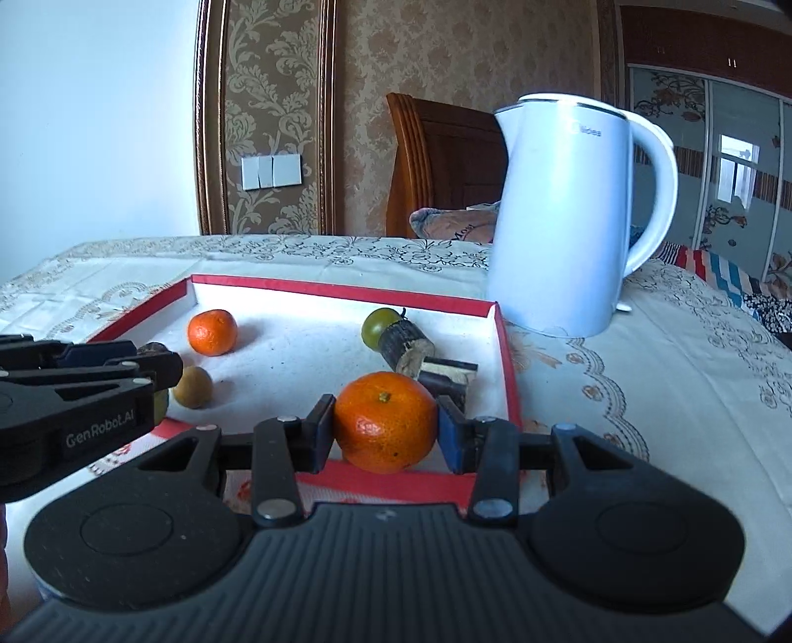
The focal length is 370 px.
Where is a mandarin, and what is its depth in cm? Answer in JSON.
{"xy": [386, 421], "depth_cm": 11.8}
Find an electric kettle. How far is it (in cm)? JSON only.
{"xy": [569, 218], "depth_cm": 30.1}
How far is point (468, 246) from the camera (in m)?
0.59
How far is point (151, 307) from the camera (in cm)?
30.6
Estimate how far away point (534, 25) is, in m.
1.40
